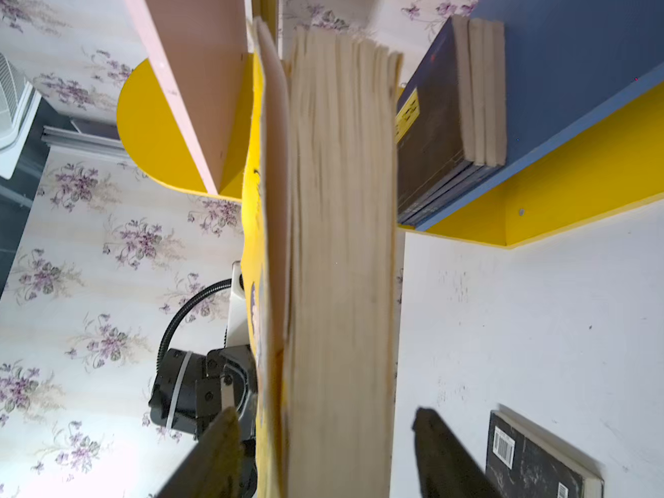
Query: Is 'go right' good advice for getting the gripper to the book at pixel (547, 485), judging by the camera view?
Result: yes
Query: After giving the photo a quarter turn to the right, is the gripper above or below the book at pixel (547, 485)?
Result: above
